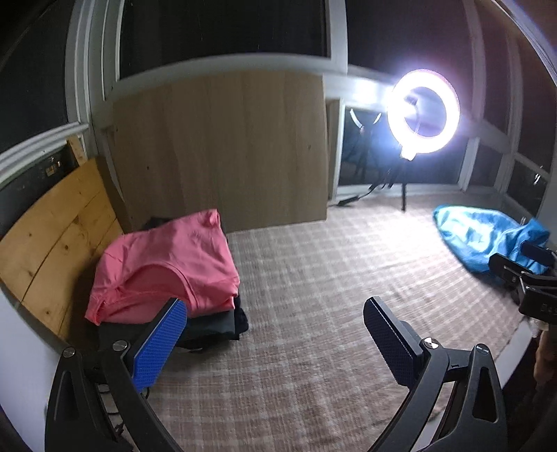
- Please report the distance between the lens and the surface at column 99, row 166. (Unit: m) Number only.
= 0.382
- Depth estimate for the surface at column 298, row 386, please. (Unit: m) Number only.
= 0.247
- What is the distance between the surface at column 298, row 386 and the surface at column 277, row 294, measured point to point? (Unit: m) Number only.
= 0.178
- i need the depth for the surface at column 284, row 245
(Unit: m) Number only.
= 0.504
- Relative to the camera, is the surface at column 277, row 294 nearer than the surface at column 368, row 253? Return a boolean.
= true
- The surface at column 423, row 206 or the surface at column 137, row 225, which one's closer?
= surface at column 137, row 225
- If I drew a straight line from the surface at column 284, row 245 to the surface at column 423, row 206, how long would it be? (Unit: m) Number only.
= 0.579
